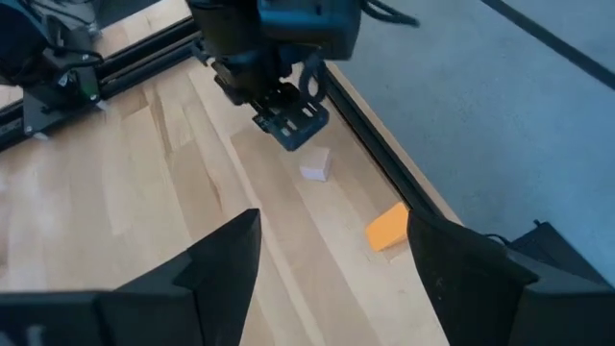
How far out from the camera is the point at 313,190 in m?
0.378

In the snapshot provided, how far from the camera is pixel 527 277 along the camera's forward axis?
62 mm

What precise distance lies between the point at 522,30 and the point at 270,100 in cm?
159.5

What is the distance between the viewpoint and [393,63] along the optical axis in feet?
4.762

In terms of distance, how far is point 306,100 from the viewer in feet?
1.030

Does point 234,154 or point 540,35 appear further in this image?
point 540,35

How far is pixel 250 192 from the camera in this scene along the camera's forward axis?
39.2cm

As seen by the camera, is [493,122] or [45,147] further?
[493,122]

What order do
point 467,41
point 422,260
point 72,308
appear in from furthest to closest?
point 467,41
point 422,260
point 72,308

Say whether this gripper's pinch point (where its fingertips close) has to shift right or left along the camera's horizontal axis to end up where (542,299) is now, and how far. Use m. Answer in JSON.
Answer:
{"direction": "right", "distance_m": 0.031}

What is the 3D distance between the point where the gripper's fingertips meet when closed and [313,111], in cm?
21.9

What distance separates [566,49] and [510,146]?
563 mm

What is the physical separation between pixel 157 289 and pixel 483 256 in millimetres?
69

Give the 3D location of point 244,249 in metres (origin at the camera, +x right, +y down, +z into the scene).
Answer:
(-0.017, 0.021, 0.085)

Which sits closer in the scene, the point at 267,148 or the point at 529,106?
the point at 267,148

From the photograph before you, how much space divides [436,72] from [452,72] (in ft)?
0.212

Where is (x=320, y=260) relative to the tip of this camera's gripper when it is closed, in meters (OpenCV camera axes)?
(0.003, 0.077, 0.231)

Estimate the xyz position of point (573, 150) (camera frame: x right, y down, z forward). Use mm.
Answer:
(968, -83, 1127)

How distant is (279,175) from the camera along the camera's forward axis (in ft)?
1.298

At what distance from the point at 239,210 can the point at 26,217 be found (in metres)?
0.318

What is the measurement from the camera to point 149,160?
1.452ft

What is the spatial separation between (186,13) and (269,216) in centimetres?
44.3

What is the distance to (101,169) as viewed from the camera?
0.451 metres

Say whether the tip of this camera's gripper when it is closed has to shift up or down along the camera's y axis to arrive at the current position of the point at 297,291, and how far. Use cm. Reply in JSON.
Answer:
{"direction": "down", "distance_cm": 10.7}

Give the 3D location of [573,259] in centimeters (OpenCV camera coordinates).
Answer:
(50.0, 16.4, 58.3)

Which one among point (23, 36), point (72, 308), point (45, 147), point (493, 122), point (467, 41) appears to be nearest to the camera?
point (72, 308)

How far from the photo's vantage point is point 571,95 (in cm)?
122.5
